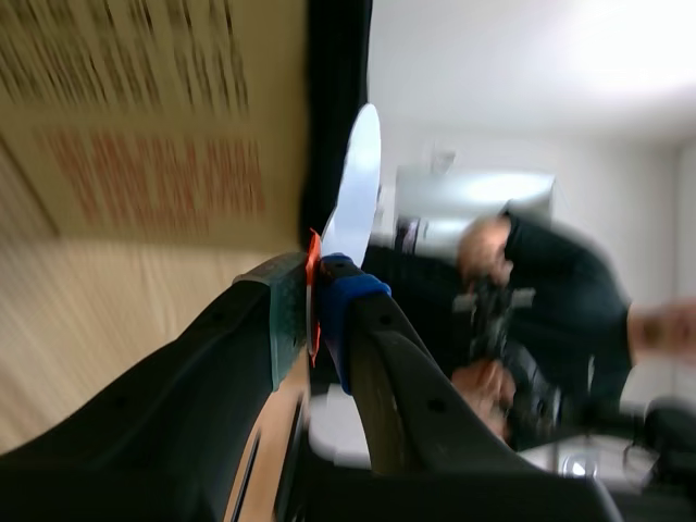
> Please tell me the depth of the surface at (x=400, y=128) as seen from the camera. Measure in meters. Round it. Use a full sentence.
The surface at (x=400, y=128) has a depth from the camera of 2.36m.
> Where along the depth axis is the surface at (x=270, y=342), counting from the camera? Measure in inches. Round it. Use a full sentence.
Along the camera's viewing axis, the surface at (x=270, y=342) is 4in out.
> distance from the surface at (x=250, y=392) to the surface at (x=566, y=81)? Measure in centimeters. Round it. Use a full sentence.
Between the surface at (x=250, y=392) and the surface at (x=566, y=81), the distance is 196cm.
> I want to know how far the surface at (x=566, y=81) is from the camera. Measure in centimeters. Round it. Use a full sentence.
The estimated depth of the surface at (x=566, y=81) from the camera is 169cm.
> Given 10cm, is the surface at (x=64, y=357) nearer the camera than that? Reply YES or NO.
NO
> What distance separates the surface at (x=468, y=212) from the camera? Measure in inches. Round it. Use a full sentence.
The distance from the camera to the surface at (x=468, y=212) is 94in.
